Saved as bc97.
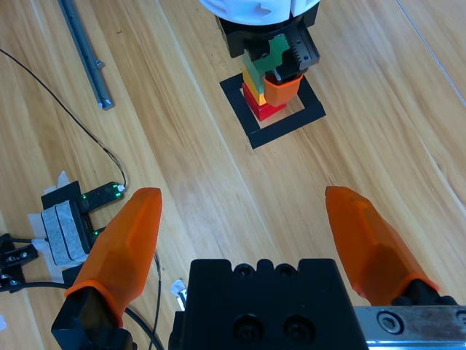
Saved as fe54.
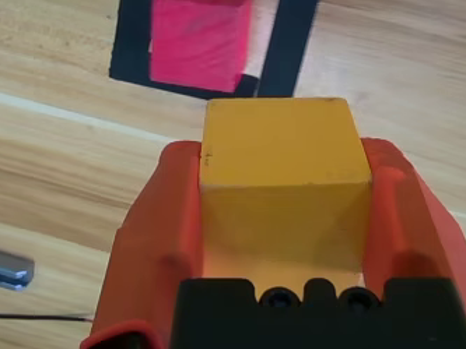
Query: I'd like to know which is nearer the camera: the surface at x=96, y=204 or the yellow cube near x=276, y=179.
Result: yellow cube near x=276, y=179
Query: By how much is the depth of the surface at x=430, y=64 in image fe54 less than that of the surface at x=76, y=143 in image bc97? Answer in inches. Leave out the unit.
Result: 4.5
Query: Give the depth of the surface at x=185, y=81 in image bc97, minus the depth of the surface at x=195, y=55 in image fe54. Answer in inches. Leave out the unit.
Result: 5.5
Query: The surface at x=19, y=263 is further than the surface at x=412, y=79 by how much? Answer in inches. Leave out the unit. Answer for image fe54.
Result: 3.8
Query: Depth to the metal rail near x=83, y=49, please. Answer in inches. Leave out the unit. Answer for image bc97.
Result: 15.3
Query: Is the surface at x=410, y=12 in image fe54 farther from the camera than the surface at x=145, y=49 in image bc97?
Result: No.
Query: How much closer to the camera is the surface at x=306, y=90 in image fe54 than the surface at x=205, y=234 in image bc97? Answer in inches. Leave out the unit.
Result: 2.5
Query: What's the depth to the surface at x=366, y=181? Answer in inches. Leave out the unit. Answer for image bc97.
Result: 13.6
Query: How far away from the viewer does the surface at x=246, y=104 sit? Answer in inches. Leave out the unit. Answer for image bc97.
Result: 14.6
